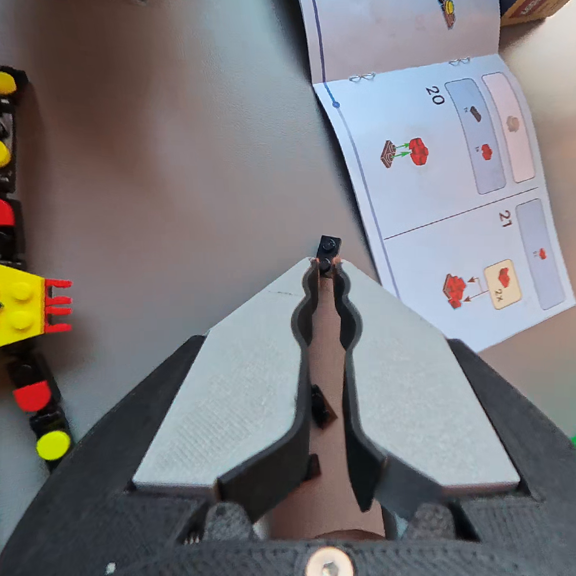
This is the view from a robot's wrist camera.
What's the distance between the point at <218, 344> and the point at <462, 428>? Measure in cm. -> 5.6 cm.
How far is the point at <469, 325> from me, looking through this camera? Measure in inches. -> 6.9 in.
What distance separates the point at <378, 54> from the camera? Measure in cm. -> 17.2 cm.
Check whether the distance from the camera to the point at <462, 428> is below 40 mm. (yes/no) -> No.
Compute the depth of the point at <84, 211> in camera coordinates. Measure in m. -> 0.144 m.
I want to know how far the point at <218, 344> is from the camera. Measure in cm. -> 9.5 cm.
